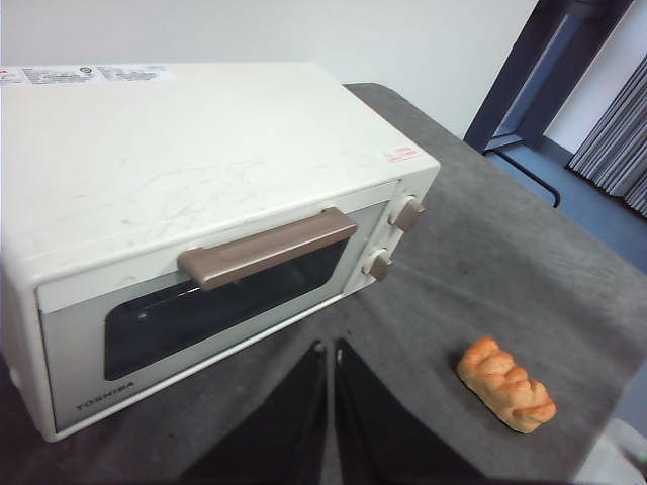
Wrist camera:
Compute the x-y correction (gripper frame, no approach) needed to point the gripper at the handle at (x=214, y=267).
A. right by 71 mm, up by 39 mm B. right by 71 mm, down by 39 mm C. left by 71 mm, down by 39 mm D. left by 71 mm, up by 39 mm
C.
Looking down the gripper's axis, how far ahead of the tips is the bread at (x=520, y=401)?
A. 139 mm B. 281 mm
B.
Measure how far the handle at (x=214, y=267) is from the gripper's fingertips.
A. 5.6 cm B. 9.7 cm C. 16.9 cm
C.
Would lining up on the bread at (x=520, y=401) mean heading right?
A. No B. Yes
B.
